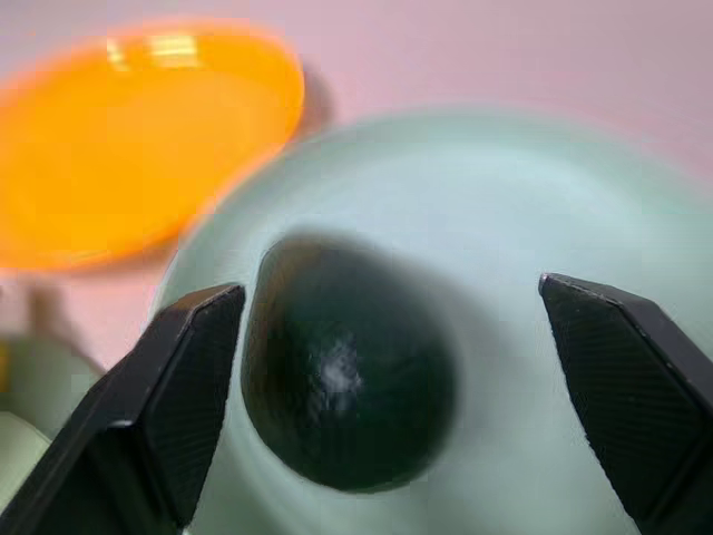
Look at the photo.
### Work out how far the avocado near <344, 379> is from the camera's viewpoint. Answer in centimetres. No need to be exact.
9 centimetres or so.

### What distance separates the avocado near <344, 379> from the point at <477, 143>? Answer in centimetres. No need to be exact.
13 centimetres or so.

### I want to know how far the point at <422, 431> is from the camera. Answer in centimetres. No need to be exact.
About 10 centimetres from the camera.

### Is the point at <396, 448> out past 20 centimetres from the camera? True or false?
false

